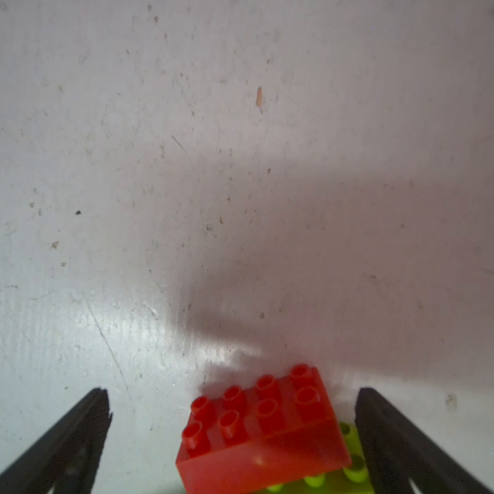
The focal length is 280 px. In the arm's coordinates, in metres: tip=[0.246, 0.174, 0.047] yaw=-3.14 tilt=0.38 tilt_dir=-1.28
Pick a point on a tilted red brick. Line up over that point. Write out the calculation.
Tilted red brick: pixel (260, 445)
Going straight down, the gripper lands at: (234, 350)
Gap right in the picture ≈ 0.012 m
Gap up in the picture ≈ -0.019 m
Picture right, in the arm's axes = (cos(yaw), sin(yaw)) = (cos(-3.14), sin(-3.14)) = (-1.000, -0.002)
Picture up, in the arm's axes = (-sin(yaw), cos(yaw)) = (0.002, -1.000)
Move = gap right × picture right + gap up × picture up = 0.012 × (-1.000, -0.002) + (-0.019) × (0.002, -1.000) = (-0.012, 0.019) m
New position = tip + move = (0.246, 0.174) + (-0.012, 0.019) = (0.234, 0.193) m
Length of the move = √((-0.012)² + 0.019²) = 0.022 m
Lined up before moving (within 0.02 m)? 0.022 ≥ 0.02, so no
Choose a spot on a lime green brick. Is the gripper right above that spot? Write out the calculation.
Lime green brick: pixel (354, 472)
Going straight down, the gripper lands at: (234, 350)
Gap right in the picture ≈ 0.048 m
Gap up in the picture ≈ -0.029 m
Picture right, in the arm's axes = (cos(yaw), sin(yaw)) = (cos(-3.14), sin(-3.14)) = (-1.000, -0.002)
Picture up, in the arm's axes = (-sin(yaw), cos(yaw)) = (0.002, -1.000)
Move = gap right × picture right + gap up × picture up = 0.048 × (-1.000, -0.002) + (-0.029) × (0.002, -1.000) = (-0.048, 0.029) m
New position = tip + move = (0.246, 0.174) + (-0.048, 0.029) = (0.198, 0.203) m
Length of the move = √((-0.048)² + 0.029²) = 0.056 m
Lined up (within 0.02 m)? 0.056 ≥ 0.02, so no
